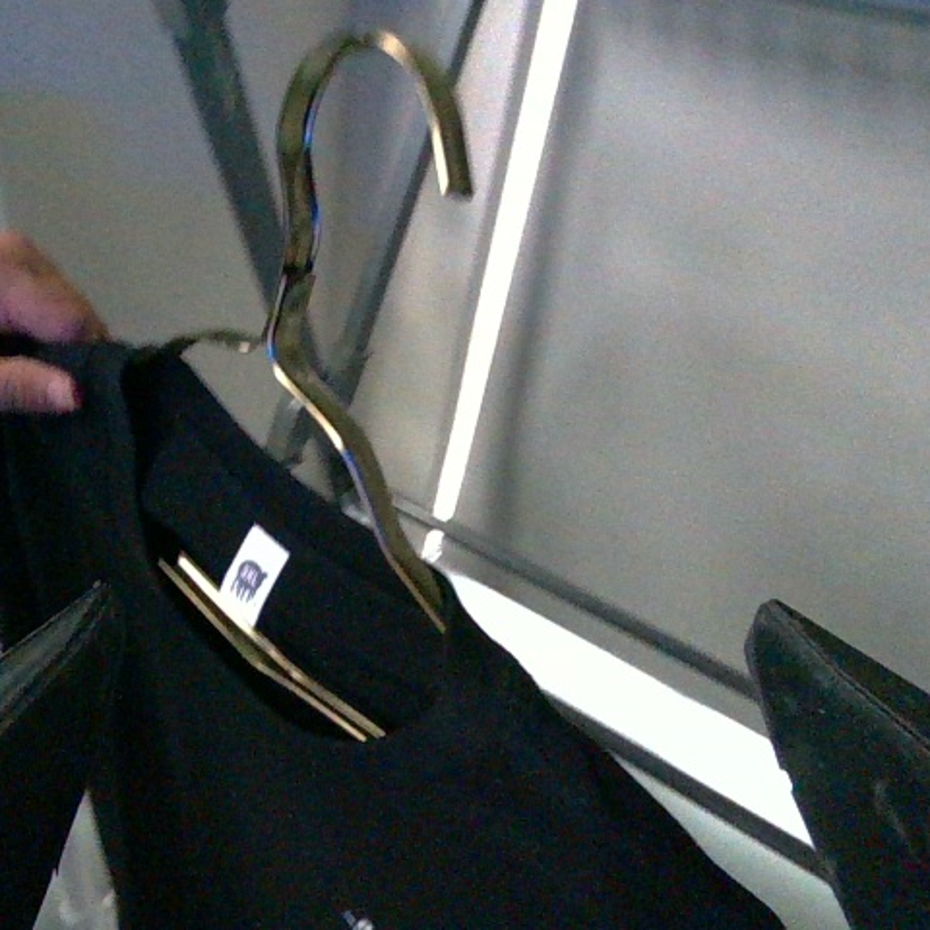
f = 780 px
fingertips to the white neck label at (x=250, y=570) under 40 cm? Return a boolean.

true

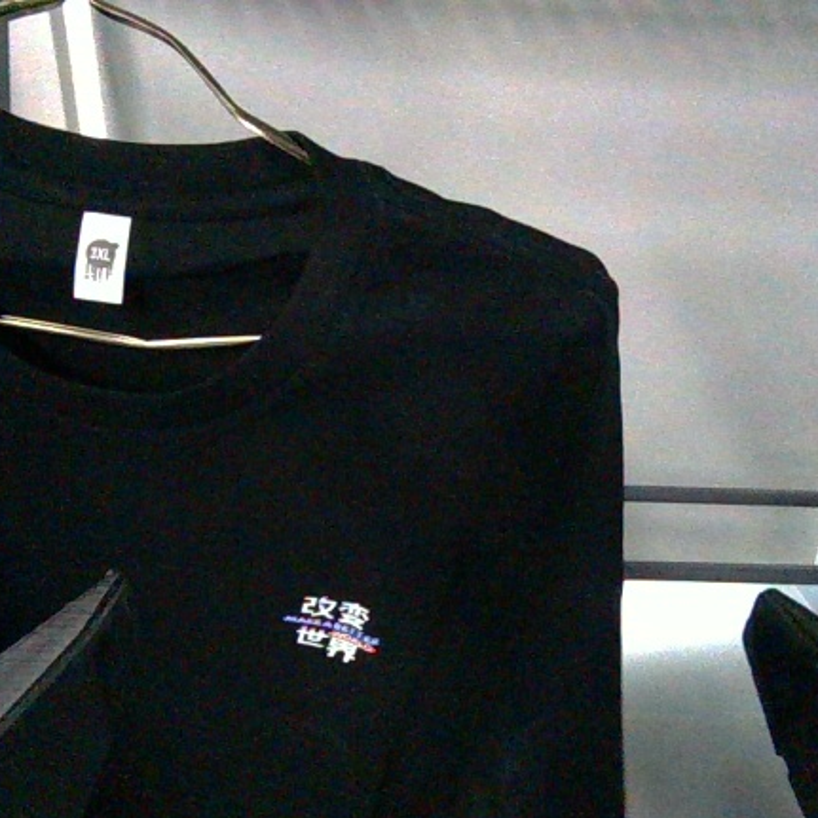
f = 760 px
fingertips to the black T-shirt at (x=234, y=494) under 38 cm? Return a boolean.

true

